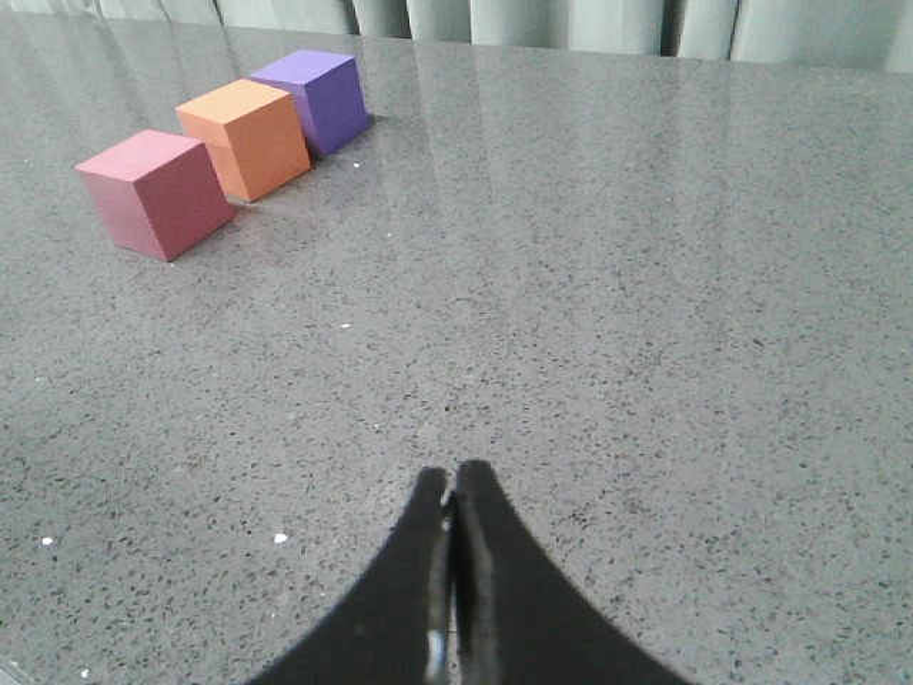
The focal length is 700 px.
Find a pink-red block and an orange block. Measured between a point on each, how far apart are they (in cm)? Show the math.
Pink-red block: at (153, 186), depth ≈ 44.0 cm
Orange block: at (248, 127), depth ≈ 49.1 cm
Difference in the image plane ≈ 6.8 cm
Depth difference = 49.1 - 44.0 = 5.1 cm
Distance = √(difference in the image plane² + depth difference²) = √(6.8² + 5.1²) = 8.5 cm
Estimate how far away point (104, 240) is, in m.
0.50
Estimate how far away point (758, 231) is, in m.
0.41
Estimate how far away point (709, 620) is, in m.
0.24
